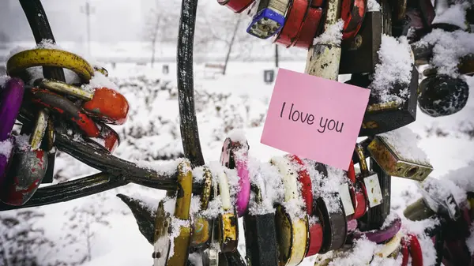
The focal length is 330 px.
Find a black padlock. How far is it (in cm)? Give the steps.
Pixel: (389, 109)
Edge pixels: (363, 120), (417, 88)
Apparent size = √((417 − 363)² + (120 − 88)²) = 63 px
Real size ≈ 5.7 cm
Distance = focal length × real size ÷ apparent size = 330 × 5.7 ÷ 63 = 29.9 cm
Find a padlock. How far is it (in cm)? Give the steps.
Pixel: (309, 207)
Edge pixels: (297, 156), (317, 252)
Apparent size = √((317 − 297)² + (252 − 156)²) = 98 px
Real size ≈ 8.5 cm
Distance = focal length × real size ÷ apparent size = 330 × 8.5 ÷ 98 = 28.6 cm
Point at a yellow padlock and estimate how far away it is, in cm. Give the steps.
Pixel: (227, 217)
Edge pixels: (223, 170), (230, 251)
Apparent size = √((230 − 223)² + (251 − 170)²) = 81 px
Real size ≈ 6.1 cm
Distance = focal length × real size ÷ apparent size = 330 × 6.1 ÷ 81 = 24.9 cm
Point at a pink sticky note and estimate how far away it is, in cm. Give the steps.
Pixel: (314, 118)
Edge pixels: (270, 105), (359, 130)
Apparent size = √((359 − 270)² + (130 − 105)²) = 92 px
Real size ≈ 8.4 cm
Distance = focal length × real size ÷ apparent size = 330 × 8.4 ÷ 92 = 30.1 cm
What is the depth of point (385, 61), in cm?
30.0
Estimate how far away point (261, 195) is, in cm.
27.4
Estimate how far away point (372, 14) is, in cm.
29.4
